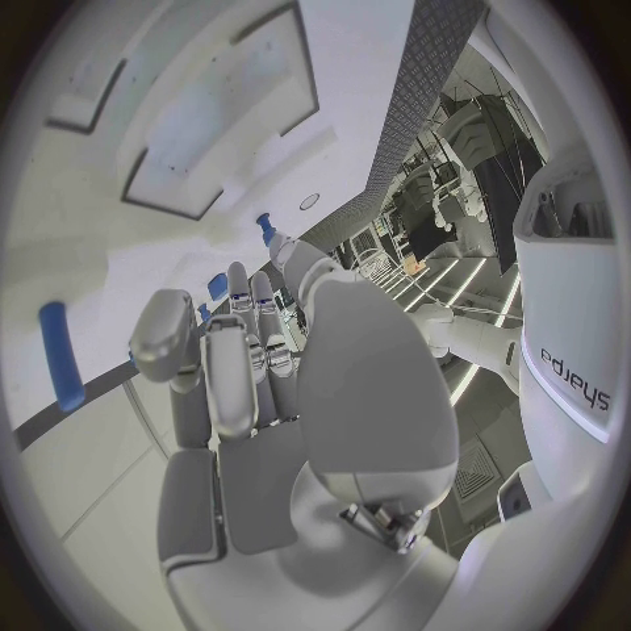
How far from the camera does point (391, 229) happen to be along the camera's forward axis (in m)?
2.73

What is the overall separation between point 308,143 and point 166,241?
0.311 ft

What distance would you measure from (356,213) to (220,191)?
330mm

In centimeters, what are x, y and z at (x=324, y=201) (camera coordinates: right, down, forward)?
(1.6, -10.0, 18.0)

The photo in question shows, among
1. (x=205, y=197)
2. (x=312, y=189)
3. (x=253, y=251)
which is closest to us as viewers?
(x=205, y=197)

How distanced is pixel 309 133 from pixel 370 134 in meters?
0.06

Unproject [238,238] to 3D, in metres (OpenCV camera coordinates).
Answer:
(-0.060, -0.052, 0.139)

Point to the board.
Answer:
(79, 237)

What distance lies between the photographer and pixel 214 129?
4.0 cm

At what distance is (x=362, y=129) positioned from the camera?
0.10 meters

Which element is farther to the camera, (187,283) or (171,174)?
(187,283)

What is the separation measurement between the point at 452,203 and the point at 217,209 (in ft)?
9.35

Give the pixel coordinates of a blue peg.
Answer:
(55, 356)

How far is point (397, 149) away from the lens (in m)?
0.16

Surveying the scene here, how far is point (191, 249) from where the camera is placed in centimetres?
10.6

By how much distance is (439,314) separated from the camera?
39.0 centimetres

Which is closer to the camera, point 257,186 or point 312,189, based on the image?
point 257,186

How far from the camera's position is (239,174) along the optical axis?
0.256 ft

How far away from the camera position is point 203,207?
2.52 inches
